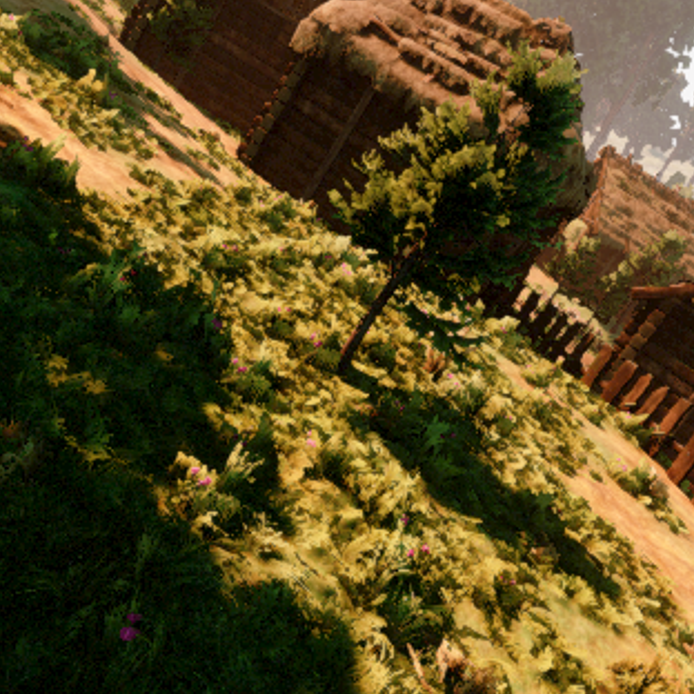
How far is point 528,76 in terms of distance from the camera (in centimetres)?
599

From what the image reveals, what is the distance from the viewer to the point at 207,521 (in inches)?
158

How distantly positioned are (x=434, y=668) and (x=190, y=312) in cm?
326

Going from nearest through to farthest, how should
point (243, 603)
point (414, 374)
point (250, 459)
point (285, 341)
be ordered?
point (243, 603)
point (250, 459)
point (285, 341)
point (414, 374)

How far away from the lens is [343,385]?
696cm

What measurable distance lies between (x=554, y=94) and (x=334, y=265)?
17.6ft

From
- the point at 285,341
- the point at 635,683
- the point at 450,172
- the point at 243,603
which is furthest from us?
the point at 285,341

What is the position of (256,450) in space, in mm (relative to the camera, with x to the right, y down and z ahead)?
(-618, 660, 4936)

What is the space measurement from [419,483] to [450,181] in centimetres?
257

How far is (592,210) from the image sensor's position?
41.1 m

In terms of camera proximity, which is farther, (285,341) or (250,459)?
(285,341)

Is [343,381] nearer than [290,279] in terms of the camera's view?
Yes

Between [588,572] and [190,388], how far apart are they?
3.79 metres

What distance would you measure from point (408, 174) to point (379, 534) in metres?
3.92

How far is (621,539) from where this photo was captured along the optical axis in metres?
7.76

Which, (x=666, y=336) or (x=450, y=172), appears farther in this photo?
(x=666, y=336)

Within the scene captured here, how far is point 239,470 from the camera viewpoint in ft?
14.1

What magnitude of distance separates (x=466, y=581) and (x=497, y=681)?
0.93 metres

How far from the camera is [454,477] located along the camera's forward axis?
681cm

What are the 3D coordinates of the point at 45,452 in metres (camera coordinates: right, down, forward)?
(-1.57, 0.52, 3.75)

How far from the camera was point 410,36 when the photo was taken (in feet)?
49.1

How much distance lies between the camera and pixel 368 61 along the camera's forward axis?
14.4 m

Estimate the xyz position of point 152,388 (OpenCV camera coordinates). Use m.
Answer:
(-1.34, 0.25, 4.92)
